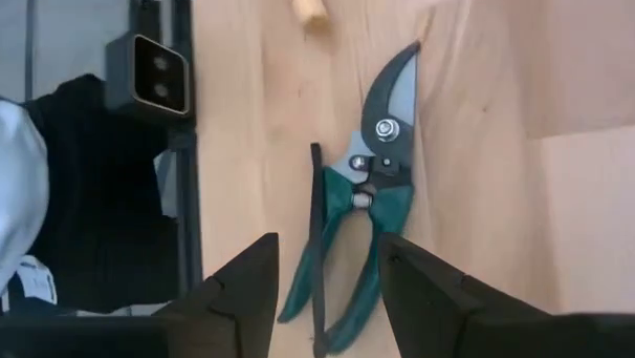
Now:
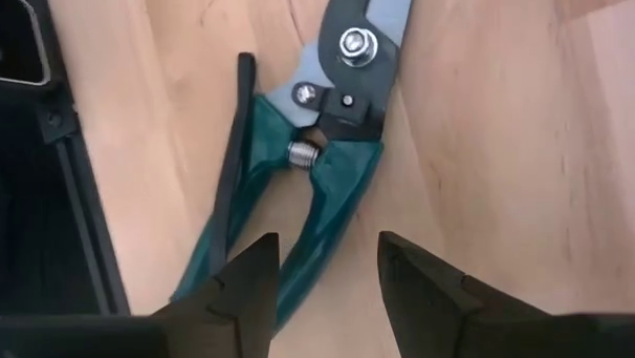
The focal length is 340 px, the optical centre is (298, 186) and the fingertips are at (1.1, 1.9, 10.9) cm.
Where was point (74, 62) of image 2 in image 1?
[203, 101]
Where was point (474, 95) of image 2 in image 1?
[468, 171]
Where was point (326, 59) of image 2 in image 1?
[368, 139]
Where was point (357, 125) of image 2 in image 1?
[395, 174]
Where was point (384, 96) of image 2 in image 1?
[407, 156]
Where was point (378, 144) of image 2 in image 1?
[411, 186]
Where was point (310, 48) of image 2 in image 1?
[356, 134]
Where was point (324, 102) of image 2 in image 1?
[371, 165]
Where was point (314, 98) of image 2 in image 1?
[364, 164]
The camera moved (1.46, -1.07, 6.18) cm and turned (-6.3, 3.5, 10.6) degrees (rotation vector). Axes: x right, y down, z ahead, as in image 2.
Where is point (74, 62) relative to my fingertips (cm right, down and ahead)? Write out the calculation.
Match in image 1: (203, 101)
Lens distortion: small
With the camera's turn undone = (203, 101) rotated by (6.3, -3.5, -10.6) degrees = (158, 80)
Disparity in x = 158 - 74 = 84 px
Pixels from centre = 158 - 298 = -140 px
Depth = (focal length · move right - pixels from centre · move ahead) / disparity = (340 · 1.46 - (-140) · 6.18) / 84 = (496.4 - (-865.2)) / 84 = 1361.6 / 84 = 16.2 cm
Right of the camera ≈ -10.8 cm
Down from the camera ≈ -6.0 cm
From the fingertips = (right, down, depth) - fingertips = (-10.8, -6.0, 16.2) - (1.1, 1.9, 10.9) = (-11.9, -7.9, 5.3) cm
Between the fingers? no
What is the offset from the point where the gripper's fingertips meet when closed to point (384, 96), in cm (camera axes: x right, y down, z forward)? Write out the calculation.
Match in image 1: (407, 156)
Lens distortion: small
With the camera's turn undone = (407, 156) rotated by (6.3, -3.5, -10.6) degrees = (376, 101)
Disparity in x = 376 - 384 = -8 px, too small to triangulate
Depth ≈ 10.6 cm
Right of the camera = (x - centre x) · depth / focal length = (384 - 298) · 10.6 / 340 = 2.7 cm
Down from the camera = (y - centre y) · depth / focal length = (96 - 186) · 10.6 / 340 = -2.8 cm
From the fingertips = (right, down, depth) - fingertips = (2.7, -2.8, 10.6) - (1.1, 1.9, 10.9) = (1.6, -4.7, -0.3) cm
Between the fingers? no
